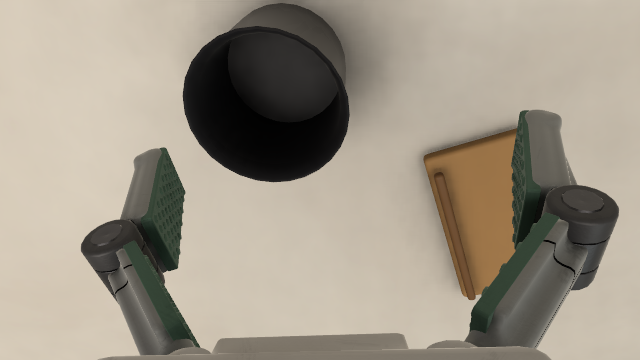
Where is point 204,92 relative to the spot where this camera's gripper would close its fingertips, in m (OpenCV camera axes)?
(-0.078, -0.044, 0.079)

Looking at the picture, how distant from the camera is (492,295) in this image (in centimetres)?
8.0

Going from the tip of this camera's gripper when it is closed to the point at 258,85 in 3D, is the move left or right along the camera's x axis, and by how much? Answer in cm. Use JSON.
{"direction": "left", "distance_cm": 5.3}

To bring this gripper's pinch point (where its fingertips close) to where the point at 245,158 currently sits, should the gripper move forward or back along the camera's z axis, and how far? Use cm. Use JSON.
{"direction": "forward", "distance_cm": 9.3}

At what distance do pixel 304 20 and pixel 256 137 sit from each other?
0.09 m

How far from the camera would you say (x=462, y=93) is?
0.29 metres

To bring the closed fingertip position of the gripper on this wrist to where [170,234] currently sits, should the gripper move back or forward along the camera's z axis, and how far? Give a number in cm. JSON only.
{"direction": "back", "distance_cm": 2.5}

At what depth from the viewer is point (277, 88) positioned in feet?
0.95

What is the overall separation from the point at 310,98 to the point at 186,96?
10.4 cm

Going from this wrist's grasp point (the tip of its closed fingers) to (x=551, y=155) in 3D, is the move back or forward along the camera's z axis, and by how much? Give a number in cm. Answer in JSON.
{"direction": "back", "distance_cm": 4.3}

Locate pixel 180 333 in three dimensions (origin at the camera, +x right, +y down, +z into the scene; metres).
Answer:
(-0.032, 0.035, 0.088)

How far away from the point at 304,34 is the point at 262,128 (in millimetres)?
95

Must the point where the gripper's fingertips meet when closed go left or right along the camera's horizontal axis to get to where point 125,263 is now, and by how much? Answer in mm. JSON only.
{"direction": "left", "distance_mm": 60}

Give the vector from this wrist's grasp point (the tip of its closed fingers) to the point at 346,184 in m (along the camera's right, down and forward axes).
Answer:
(0.017, 0.014, 0.183)

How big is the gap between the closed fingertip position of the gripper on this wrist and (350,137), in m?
0.16

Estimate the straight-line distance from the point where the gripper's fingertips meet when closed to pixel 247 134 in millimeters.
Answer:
131

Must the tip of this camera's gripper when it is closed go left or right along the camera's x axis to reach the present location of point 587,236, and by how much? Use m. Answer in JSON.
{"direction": "right", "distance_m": 0.059}

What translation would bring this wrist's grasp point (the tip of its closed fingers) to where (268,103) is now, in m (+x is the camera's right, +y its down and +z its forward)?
(-0.047, -0.049, 0.140)

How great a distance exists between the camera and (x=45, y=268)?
0.43m

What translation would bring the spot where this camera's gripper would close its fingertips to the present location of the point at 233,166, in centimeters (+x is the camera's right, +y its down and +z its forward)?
(-6.2, 0.2, 8.5)
